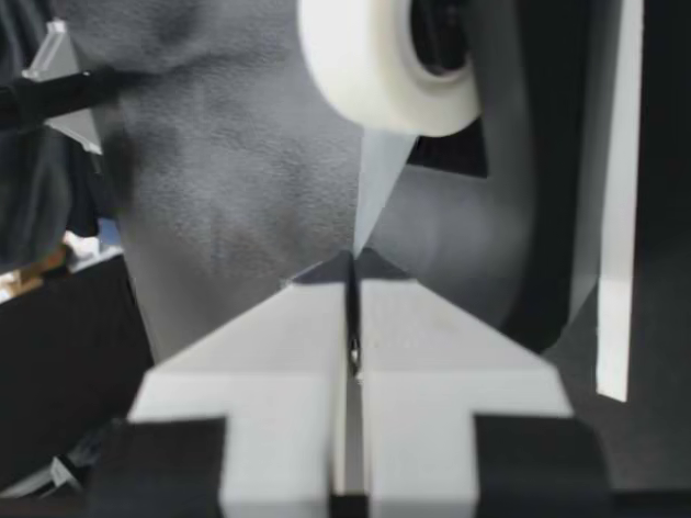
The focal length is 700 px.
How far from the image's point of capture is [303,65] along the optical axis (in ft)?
0.806

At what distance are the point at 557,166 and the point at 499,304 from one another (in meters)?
0.035

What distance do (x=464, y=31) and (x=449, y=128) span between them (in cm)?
2.2

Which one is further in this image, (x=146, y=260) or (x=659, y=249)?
(x=146, y=260)

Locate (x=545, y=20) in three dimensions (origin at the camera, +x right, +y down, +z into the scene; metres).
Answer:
(0.038, -0.045, 0.134)

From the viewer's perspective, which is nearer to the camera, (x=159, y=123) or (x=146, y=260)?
(x=159, y=123)

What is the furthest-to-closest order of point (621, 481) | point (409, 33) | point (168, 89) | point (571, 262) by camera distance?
point (168, 89)
point (621, 481)
point (571, 262)
point (409, 33)

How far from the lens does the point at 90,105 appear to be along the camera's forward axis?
37.2 centimetres

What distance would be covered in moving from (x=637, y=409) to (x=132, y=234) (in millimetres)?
290

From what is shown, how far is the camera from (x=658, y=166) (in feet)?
0.553

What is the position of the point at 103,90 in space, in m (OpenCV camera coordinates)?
(-0.124, -0.086, 0.358)

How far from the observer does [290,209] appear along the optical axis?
28.3cm

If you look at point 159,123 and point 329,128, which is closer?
point 329,128

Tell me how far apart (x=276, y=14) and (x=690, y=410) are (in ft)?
0.596

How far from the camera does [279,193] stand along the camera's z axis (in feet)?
0.936

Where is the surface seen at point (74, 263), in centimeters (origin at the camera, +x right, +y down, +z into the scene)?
(-68.6, 1.3, 176.2)

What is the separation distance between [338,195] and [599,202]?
107 mm

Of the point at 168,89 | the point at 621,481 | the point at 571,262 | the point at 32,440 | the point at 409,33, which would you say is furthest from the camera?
the point at 32,440

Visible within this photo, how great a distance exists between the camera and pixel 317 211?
272mm

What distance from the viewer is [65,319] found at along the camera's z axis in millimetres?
1502

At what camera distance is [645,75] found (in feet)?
0.530

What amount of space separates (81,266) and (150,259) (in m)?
1.450

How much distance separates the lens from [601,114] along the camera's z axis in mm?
160
